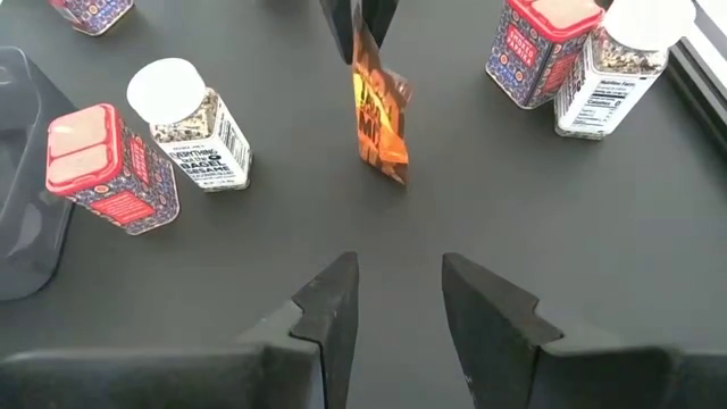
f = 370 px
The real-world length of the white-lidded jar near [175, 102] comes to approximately 11.1 centimeters.
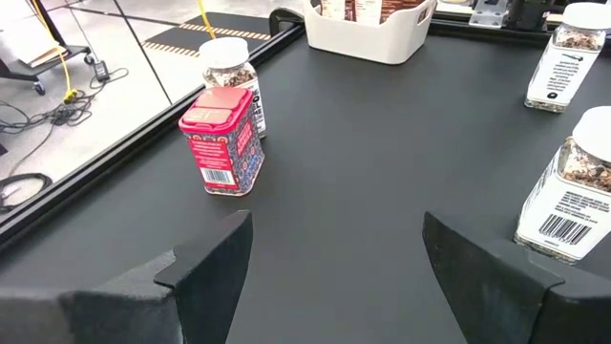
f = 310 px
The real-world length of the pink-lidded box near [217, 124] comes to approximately 9.9 centimeters.
